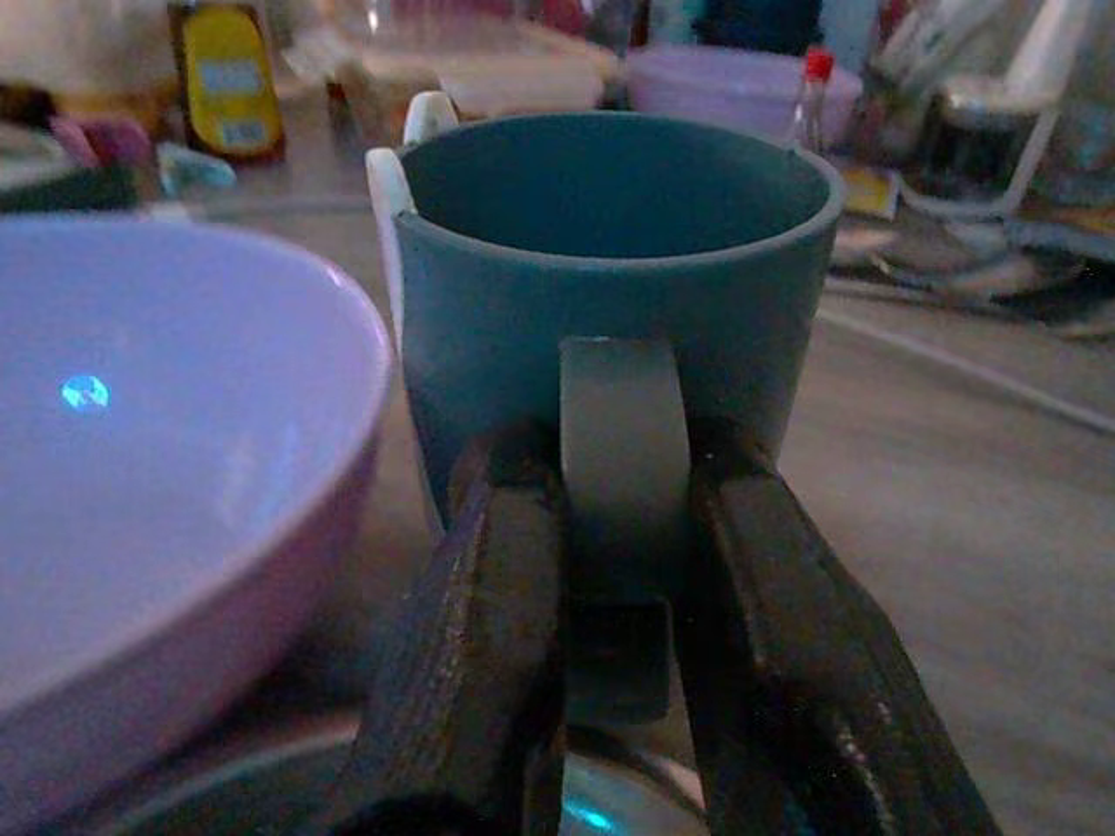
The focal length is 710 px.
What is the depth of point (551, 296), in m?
0.09
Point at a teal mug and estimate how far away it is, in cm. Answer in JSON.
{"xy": [563, 265], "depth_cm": 8.5}
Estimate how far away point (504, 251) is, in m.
0.09
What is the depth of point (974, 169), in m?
0.40
